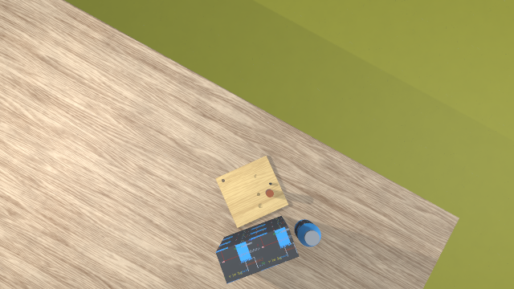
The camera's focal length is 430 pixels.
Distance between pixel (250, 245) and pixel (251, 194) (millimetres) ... 218
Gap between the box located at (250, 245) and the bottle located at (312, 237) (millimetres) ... 15
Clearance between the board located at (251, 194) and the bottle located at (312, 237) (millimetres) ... 46
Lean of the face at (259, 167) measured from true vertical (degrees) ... 90
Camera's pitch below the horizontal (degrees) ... 85
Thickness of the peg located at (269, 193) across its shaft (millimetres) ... 17
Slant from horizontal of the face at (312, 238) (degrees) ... 0
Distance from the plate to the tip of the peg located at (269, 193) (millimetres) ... 68
